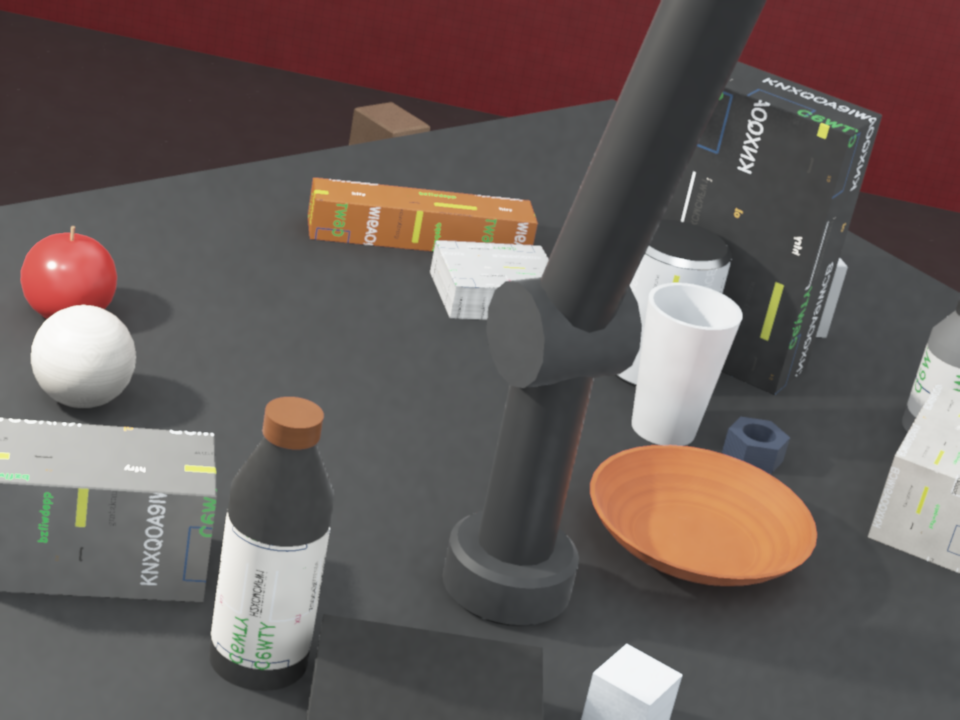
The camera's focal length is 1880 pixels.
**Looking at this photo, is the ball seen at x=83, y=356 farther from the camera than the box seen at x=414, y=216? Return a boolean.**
false

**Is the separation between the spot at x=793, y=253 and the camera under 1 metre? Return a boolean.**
false

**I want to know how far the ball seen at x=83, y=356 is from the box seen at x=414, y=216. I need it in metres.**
approximately 0.39 metres

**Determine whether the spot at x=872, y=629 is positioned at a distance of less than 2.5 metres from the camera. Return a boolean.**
true

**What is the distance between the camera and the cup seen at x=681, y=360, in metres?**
approximately 1.28 metres

